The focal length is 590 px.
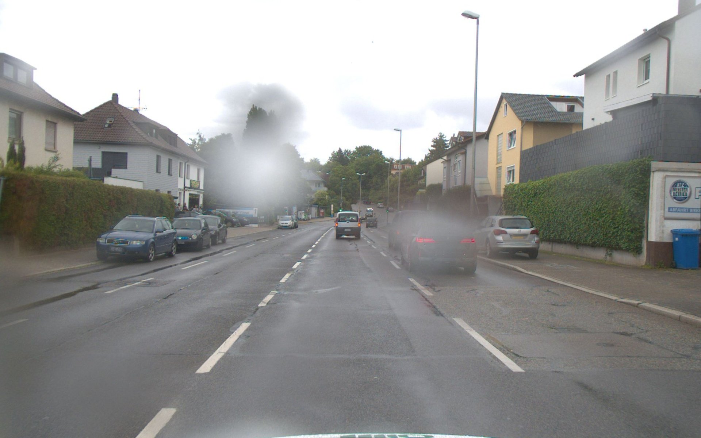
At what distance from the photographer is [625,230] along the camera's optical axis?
1808cm

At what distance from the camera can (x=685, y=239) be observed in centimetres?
1637

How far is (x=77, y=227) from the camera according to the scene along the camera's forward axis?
2199 centimetres

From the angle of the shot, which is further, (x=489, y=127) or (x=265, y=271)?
(x=489, y=127)

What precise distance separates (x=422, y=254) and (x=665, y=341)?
8.23 meters

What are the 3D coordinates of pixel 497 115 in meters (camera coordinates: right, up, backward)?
(12.92, 8.67, -53.74)

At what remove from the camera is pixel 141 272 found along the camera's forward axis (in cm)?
1635

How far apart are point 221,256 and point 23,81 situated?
1739 centimetres

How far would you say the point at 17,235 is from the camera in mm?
18298

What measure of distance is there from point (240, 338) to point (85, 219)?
17676 mm

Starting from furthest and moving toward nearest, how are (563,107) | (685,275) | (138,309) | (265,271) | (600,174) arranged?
(563,107)
(600,174)
(265,271)
(685,275)
(138,309)

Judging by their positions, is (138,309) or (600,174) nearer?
(138,309)

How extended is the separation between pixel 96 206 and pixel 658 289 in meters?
20.2

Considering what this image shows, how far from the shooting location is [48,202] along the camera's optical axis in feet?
63.6

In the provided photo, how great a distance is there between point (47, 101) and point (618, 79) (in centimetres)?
3046

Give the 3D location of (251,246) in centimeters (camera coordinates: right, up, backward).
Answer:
(-536, -152, -3023)

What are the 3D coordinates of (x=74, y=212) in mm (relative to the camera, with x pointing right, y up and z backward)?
(-10312, 118, -21577)

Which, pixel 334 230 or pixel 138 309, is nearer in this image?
pixel 138 309

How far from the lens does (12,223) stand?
18214 mm

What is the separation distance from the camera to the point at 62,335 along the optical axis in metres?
7.70

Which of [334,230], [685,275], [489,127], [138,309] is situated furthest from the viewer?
[489,127]

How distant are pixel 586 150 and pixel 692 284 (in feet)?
34.6

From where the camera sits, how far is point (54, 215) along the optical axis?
19941 millimetres
